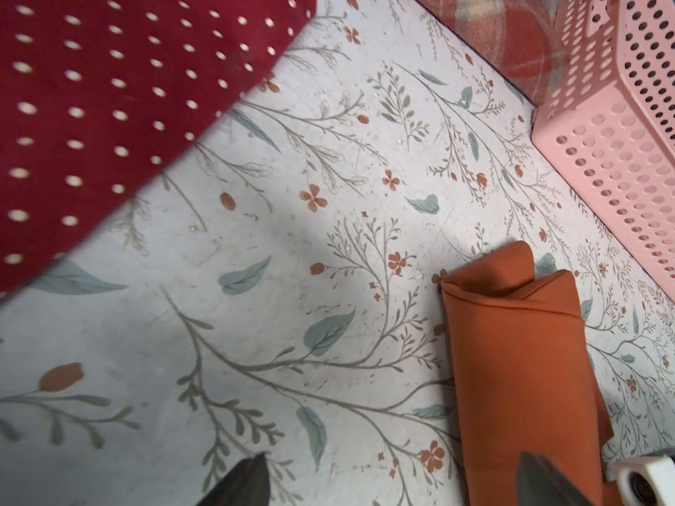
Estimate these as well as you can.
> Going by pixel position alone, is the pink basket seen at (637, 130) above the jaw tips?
Yes.
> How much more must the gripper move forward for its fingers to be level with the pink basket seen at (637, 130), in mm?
224 mm from the fingertips.
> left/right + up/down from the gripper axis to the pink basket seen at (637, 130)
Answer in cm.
The gripper should go 19.6 cm to the right and 6.9 cm up.
